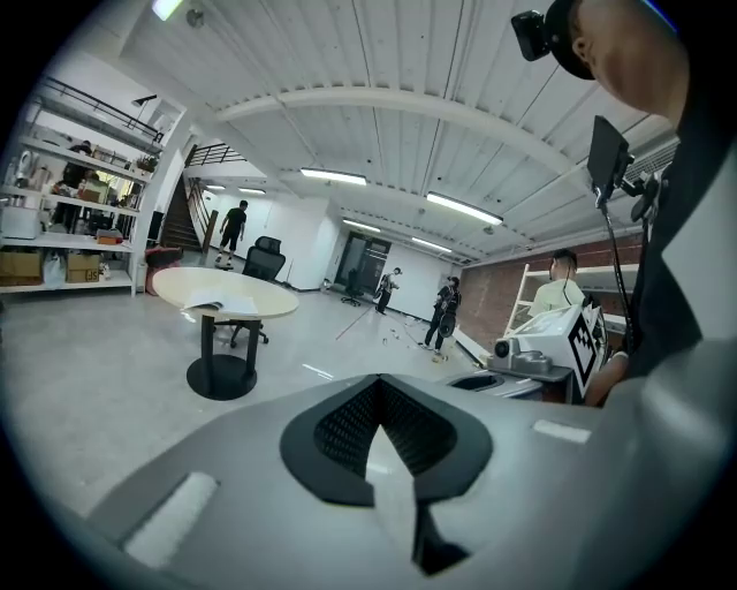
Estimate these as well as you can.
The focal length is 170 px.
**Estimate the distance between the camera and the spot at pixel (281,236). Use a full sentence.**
The picture puts the spot at pixel (281,236) at a depth of 4.82 metres.

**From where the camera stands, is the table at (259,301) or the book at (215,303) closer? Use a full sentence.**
When the table at (259,301) and the book at (215,303) are compared by distance to the camera, the closer is the book.

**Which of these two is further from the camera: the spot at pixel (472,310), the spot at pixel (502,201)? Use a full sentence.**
Given the spot at pixel (472,310) and the spot at pixel (502,201), the farther one from the lens is the spot at pixel (472,310).

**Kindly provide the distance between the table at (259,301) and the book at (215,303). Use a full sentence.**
The distance separating the table at (259,301) and the book at (215,303) is roughly 0.34 metres.

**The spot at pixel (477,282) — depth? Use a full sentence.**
The distance between the lens and the spot at pixel (477,282) is 4.90 metres.

